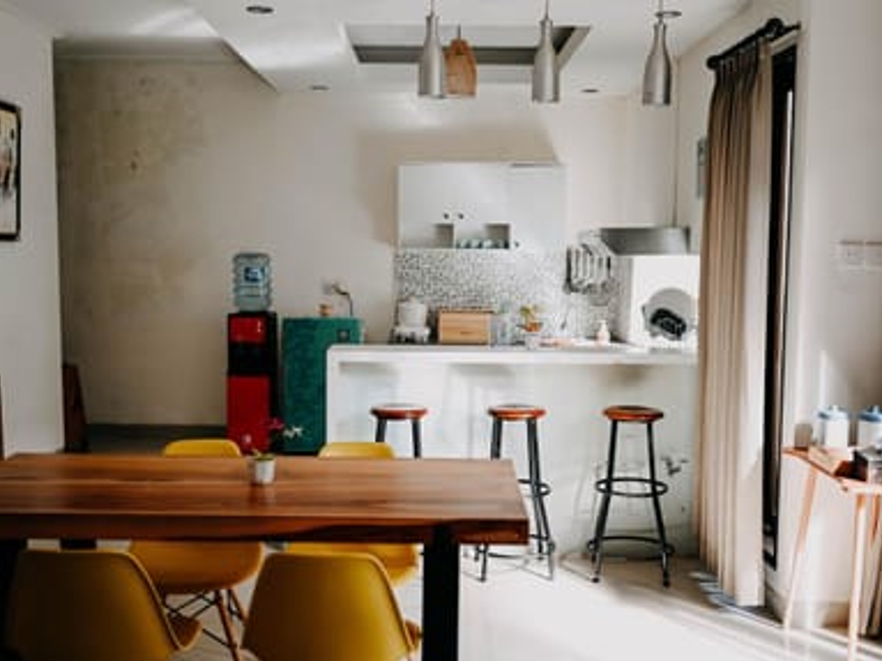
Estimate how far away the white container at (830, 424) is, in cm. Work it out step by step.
Edge pixels: (832, 405), (832, 448)
Physical size ≈ 17.3 cm
Size in pixels = 448 - 405 = 43 px
Focal length ≈ 1030 px
Distance from the camera = focal length × physical size / size in pixels = 1030 × 17.3 / 43 = 414.4 cm
